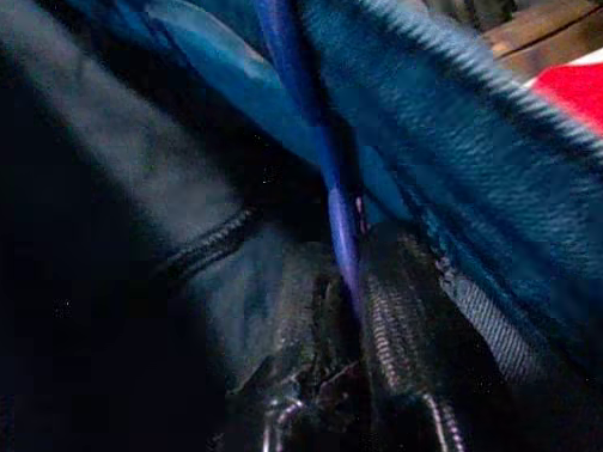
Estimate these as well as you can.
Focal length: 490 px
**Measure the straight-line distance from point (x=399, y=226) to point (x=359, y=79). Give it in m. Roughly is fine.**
0.03

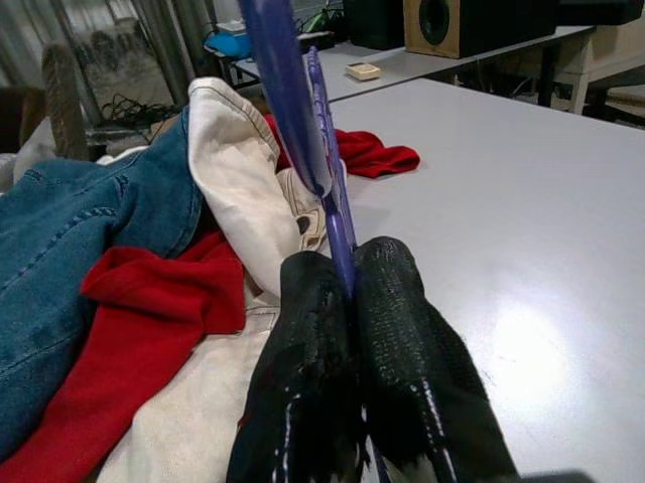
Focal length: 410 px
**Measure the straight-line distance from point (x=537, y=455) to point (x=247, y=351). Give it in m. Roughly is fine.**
0.14

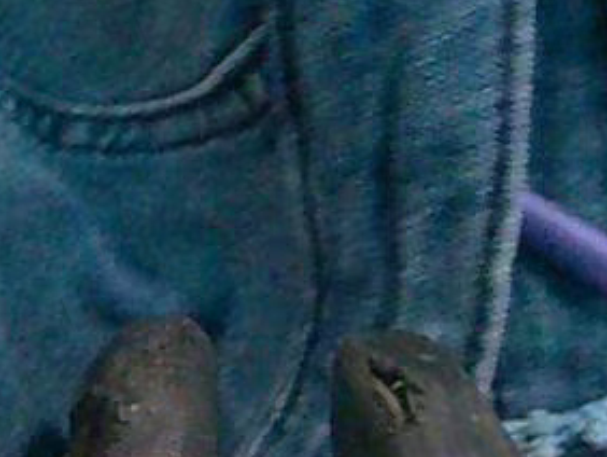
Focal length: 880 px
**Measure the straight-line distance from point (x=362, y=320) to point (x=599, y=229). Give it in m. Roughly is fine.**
0.05

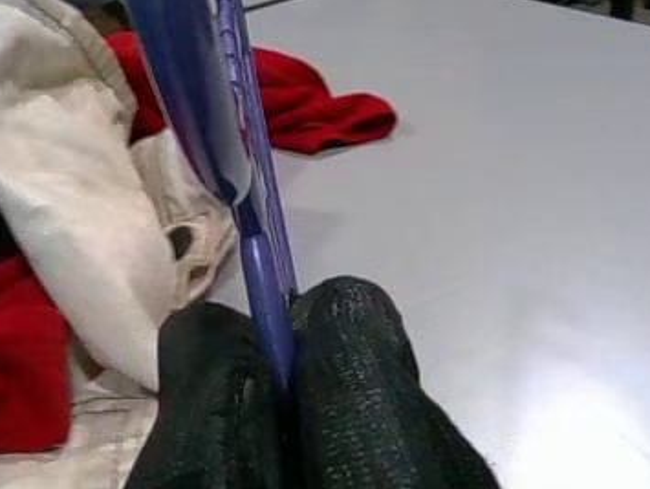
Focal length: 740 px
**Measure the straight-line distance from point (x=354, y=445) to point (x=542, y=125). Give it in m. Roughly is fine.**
0.42

